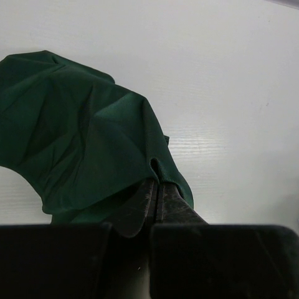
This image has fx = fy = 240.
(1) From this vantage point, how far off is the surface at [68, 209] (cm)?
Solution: 27.3 cm
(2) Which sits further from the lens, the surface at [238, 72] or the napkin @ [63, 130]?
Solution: the surface at [238, 72]
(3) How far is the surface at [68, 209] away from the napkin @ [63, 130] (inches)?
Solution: 3.7 in
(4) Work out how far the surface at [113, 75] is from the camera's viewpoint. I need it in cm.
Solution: 35.5 cm
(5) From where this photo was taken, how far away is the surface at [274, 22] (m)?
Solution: 0.435 m
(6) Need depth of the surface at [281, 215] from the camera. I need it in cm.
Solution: 44.2 cm
